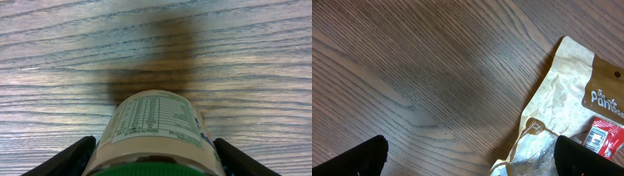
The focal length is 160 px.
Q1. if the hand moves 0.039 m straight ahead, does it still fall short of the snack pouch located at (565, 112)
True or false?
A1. true

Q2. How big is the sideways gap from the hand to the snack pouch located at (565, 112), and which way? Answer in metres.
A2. right 0.109 m

